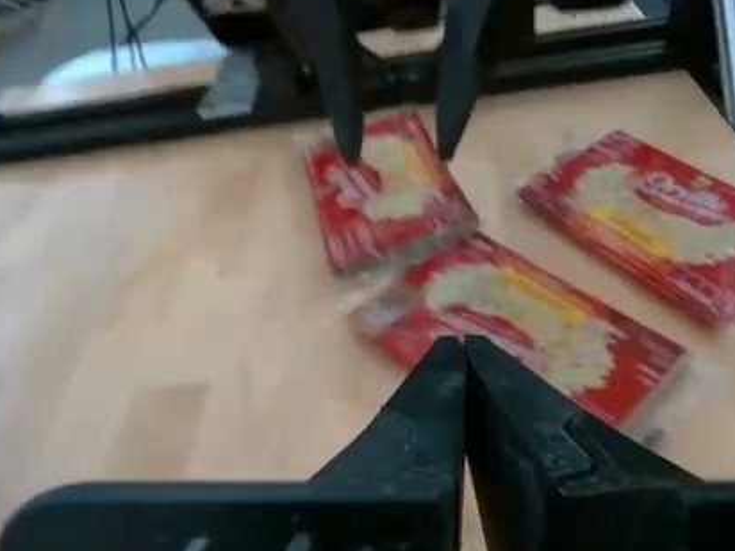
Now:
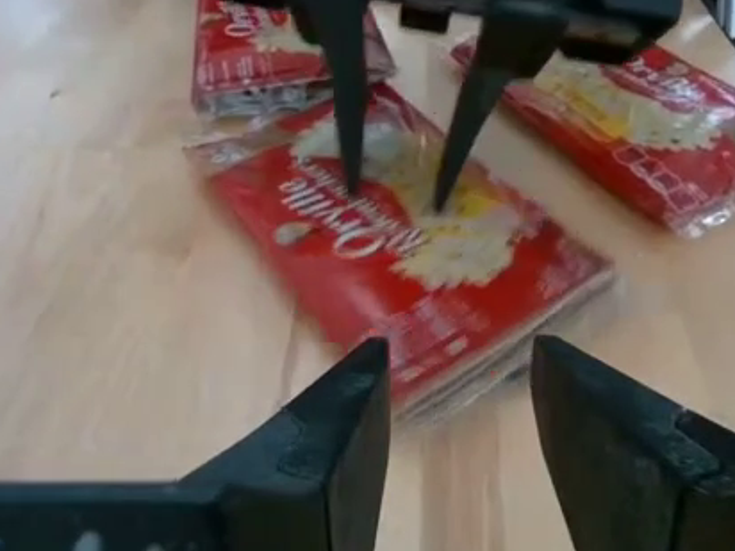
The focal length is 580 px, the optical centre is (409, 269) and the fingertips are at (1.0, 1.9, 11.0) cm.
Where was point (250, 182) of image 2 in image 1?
[403, 333]
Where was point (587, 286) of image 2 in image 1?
[672, 374]
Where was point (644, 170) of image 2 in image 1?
[690, 285]
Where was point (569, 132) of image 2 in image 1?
[626, 258]
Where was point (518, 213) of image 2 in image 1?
[607, 321]
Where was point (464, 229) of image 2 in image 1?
[574, 343]
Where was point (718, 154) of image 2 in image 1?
out of view
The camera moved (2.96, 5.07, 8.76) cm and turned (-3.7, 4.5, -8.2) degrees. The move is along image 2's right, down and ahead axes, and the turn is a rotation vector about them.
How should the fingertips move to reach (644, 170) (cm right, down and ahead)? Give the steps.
In image 1: (690, 285)
Lens distortion: small
With the camera's turn undone = (690, 285) rotated by (3.7, -4.5, 8.2) degrees = (633, 283)
Shift in y = 283 - 170 = 113 px
Pixels from centre = 283 - 269 = 14 px
Depth = (focal length × move down - pixels from centre × move ahead) / shift = (580 × 5.07 - 14 × 8.76) / 113 = (2940.6 - 122.64) / 113 = 2817.96 / 113 = 24.9 cm
Right of the camera = (x - centre x) × depth / focal length = (644 - 409) × 24.9 / 580 = 10.1 cm
Down from the camera = (y - centre y) × depth / focal length = (170 - 269) × 24.9 / 580 = -4.3 cm
From the fingertips = (right, down, depth) - fingertips = (10.1, -4.3, 24.9) - (1.0, 1.9, 11.0) = (9.1, -6.2, 13.9) cm
Between the fingers? no
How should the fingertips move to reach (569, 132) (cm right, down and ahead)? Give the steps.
In image 1: (626, 258)
Lens distortion: small
With the camera's turn undone = (626, 258) rotated by (3.7, -4.5, 8.2) degrees = (578, 248)
Shift in y = 248 - 132 = 116 px
Pixels from centre = 248 - 269 = -21 px
Depth = (focal length × move down - pixels from centre × move ahead) / shift = (580 × 5.07 - (-21) × 8.76) / 116 = (2940.6 - (-183.96)) / 116 = 3124.56 / 116 = 26.9 cm
Right of the camera = (x - centre x) × depth / focal length = (569 - 409) × 26.9 / 580 = 7.4 cm
Down from the camera = (y - centre y) × depth / focal length = (132 - 269) × 26.9 / 580 = -6.4 cm
From the fingertips = (right, down, depth) - fingertips = (7.4, -6.4, 26.9) - (1.0, 1.9, 11.0) = (6.4, -8.3, 15.9) cm
Between the fingers? no
